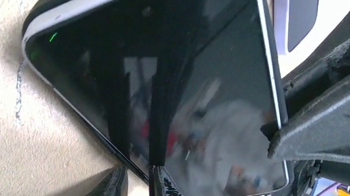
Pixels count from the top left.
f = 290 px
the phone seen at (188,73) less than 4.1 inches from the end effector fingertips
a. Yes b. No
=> a
